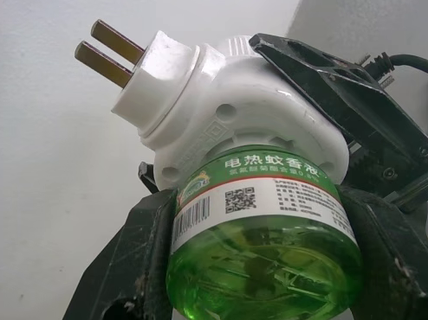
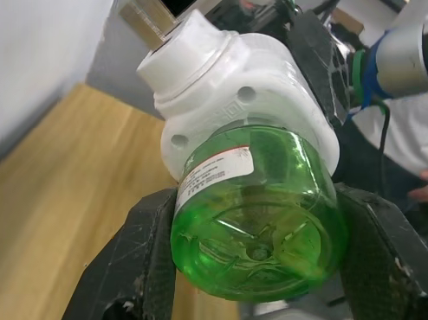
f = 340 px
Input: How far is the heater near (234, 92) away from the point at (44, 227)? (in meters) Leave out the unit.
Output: 0.304
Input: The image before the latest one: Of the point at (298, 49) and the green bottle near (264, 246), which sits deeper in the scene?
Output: point at (298, 49)
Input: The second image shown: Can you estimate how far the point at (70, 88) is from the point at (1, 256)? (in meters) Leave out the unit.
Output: 0.375
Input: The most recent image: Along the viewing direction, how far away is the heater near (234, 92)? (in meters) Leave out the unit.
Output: 0.097
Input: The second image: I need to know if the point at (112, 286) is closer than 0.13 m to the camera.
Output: Yes.
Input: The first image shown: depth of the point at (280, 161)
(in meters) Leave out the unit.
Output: 0.079
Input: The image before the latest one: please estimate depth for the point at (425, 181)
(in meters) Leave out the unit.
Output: 0.108
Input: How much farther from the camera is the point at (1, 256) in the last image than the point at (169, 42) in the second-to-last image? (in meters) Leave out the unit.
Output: 0.199
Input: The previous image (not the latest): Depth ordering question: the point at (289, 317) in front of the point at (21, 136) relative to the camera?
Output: Yes.
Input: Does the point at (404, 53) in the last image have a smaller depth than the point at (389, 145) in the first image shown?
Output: No.
